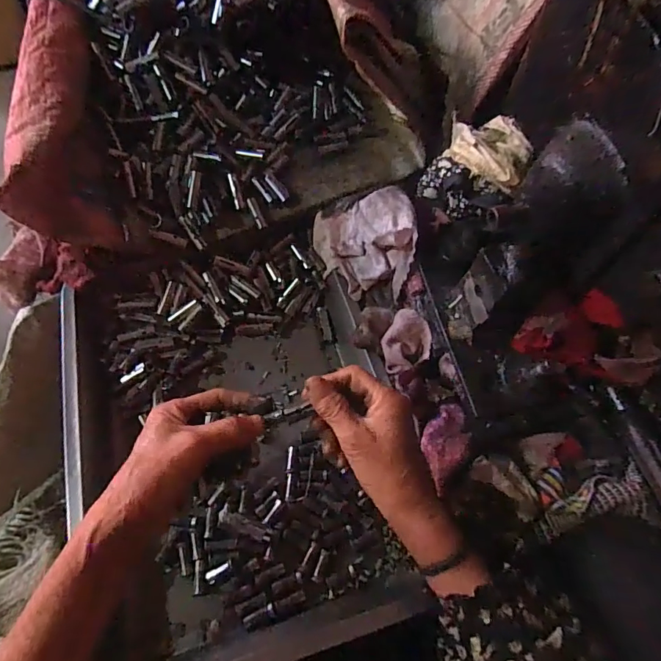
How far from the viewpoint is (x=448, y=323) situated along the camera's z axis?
409mm

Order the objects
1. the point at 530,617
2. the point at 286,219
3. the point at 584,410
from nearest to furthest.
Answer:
the point at 530,617, the point at 584,410, the point at 286,219

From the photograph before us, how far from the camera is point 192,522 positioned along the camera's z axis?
0.381 m

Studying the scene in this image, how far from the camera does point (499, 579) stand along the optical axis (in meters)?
0.292

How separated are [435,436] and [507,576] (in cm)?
12.2

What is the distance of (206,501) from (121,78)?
0.436m

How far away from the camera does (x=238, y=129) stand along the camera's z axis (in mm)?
483

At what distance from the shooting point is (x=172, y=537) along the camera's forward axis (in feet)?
1.222

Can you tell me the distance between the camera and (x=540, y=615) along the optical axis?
0.944 ft

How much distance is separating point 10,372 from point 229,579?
0.270m

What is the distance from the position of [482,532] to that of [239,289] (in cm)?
31.4

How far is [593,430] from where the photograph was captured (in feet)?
1.317

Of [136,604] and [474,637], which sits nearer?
[474,637]

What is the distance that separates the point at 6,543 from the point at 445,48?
2.004ft

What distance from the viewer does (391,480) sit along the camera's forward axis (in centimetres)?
30.1

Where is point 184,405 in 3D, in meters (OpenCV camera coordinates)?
(-0.107, 0.055, 0.325)

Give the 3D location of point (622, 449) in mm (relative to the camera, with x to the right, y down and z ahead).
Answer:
(245, 99, 388)

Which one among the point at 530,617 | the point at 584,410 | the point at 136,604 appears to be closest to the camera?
the point at 530,617

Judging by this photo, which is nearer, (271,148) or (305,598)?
(305,598)

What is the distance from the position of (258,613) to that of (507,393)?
270mm

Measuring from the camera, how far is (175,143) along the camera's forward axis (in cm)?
45.5

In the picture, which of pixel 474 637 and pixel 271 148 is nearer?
pixel 474 637

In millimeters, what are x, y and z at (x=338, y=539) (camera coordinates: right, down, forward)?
(7, 177, 385)
